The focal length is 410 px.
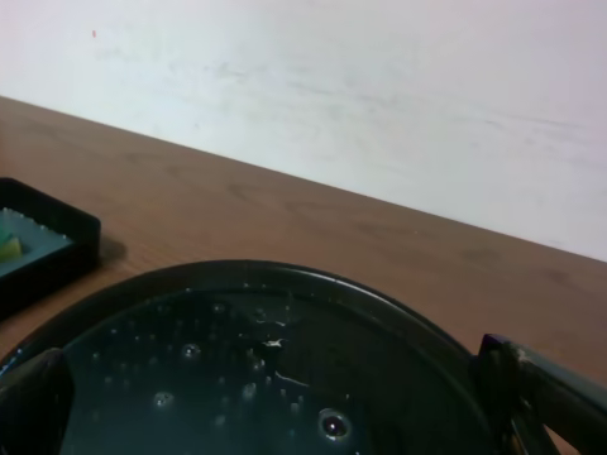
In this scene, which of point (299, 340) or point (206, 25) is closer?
point (299, 340)

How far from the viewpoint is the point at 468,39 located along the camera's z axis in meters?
0.50

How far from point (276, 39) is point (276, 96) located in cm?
7.8

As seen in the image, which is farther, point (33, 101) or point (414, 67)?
point (33, 101)

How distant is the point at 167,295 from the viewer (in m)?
0.35

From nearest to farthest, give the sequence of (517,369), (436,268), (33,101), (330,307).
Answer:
1. (517,369)
2. (330,307)
3. (436,268)
4. (33,101)

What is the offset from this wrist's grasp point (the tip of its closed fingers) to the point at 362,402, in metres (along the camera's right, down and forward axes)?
(0.050, 0.088, 0.199)

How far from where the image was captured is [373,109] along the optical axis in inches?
22.30

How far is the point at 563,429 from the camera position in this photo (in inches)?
2.90

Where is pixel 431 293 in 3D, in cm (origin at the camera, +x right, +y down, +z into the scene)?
(13.0, 6.8, 43.6)

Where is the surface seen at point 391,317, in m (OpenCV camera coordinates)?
(0.074, 0.077, 0.361)

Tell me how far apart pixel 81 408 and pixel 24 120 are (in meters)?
0.69

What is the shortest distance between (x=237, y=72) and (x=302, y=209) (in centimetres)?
23.7

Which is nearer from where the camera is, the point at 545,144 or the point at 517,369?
the point at 517,369

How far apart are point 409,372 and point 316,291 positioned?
0.339ft

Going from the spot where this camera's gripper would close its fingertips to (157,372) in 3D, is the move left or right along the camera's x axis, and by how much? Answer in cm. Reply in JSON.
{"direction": "left", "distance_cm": 9.5}

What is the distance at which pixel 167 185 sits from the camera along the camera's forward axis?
1.857 feet

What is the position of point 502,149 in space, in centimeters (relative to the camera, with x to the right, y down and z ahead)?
(24.6, -9.7, 53.6)

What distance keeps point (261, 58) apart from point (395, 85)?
0.639 ft

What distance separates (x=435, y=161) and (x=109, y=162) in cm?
47.8

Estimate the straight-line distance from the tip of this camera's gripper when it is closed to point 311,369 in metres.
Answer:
0.23

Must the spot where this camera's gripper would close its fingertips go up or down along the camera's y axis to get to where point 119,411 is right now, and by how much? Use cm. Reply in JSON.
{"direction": "down", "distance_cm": 8.5}

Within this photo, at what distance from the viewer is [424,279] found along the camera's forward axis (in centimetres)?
45.8

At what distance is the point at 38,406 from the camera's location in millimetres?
78

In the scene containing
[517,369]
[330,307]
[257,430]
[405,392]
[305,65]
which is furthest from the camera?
[305,65]

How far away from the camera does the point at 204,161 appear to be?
2.168ft

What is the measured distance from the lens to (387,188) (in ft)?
2.00
